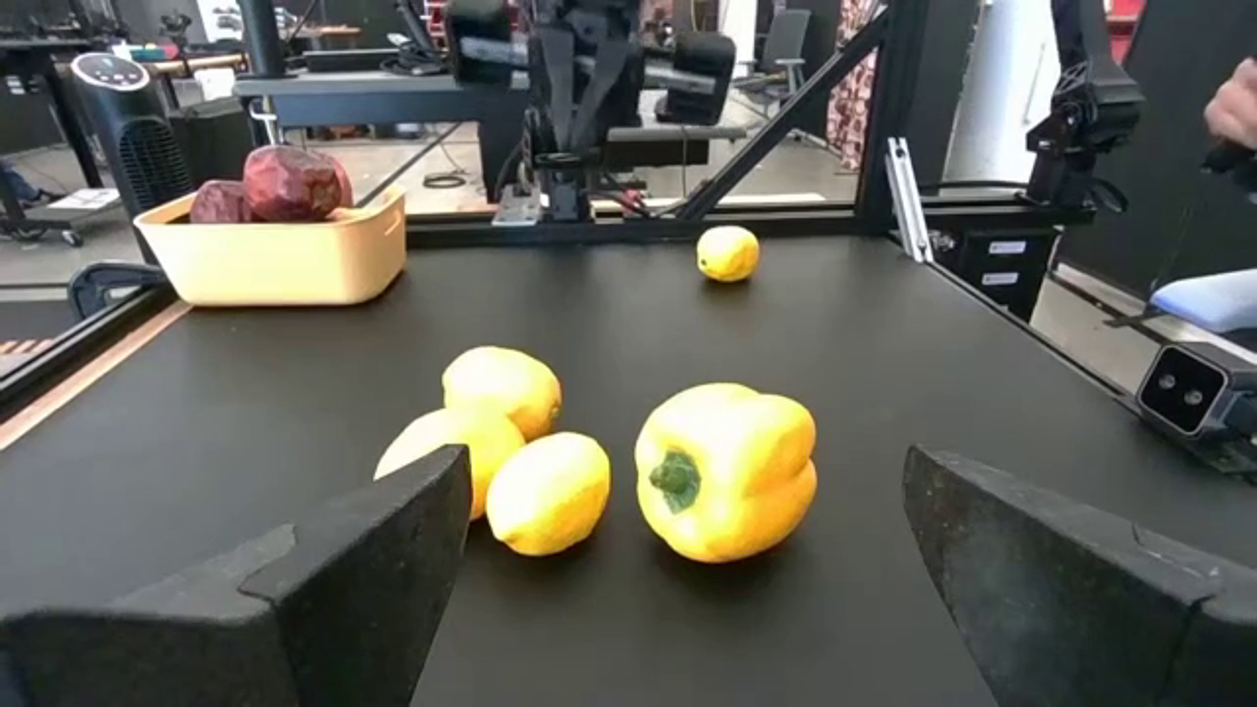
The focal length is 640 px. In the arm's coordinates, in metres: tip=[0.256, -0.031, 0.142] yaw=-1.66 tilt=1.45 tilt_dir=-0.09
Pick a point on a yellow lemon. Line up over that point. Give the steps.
Yellow lemon: at (552, 482)
Where the gripper would land: below the picture
Error right in the picture ≈ -0.047 m
Error up in the picture ≈ 0.144 m
Picture right, in the arm's axes = (cos(yaw), sin(yaw)) = (cos(-1.66), sin(-1.66)) = (-0.089, -0.996)
Picture up, in the arm's axes = (-sin(yaw), cos(yaw)) = (0.996, -0.089)
Move = error right × picture right + error up × picture up = -0.047 × (-0.089, -0.996) + 0.144 × (0.996, -0.089) = (0.148, 0.034) m
Target = tip + move = (0.256, -0.031) + (0.148, 0.034) = (0.404, 0.003) m
Distance to move = √(0.148² + 0.034²) = 0.152 m
Lined up before the move (within 0.02 m)? 0.152 ≥ 0.02, so no
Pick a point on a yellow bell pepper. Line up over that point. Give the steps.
Yellow bell pepper: at (721, 454)
Where the gripper would land: below the picture
Error right in the picture ≈ 0.028 m
Error up in the picture ≈ 0.140 m
Picture right, in the arm's axes = (cos(yaw), sin(yaw)) = (cos(-1.66), sin(-1.66)) = (-0.089, -0.996)
Picture up, in the arm's axes = (-sin(yaw), cos(yaw)) = (0.996, -0.089)
Move = error right × picture right + error up × picture up = 0.028 × (-0.089, -0.996) + 0.140 × (0.996, -0.089) = (0.137, -0.040) m
Target = tip + move = (0.256, -0.031) + (0.137, -0.040) = (0.393, -0.071) m
Distance to move = √(0.137² + (-0.040)²) = 0.143 m
Lined up before the move (within 0.02 m)? 0.143 ≥ 0.02, so no
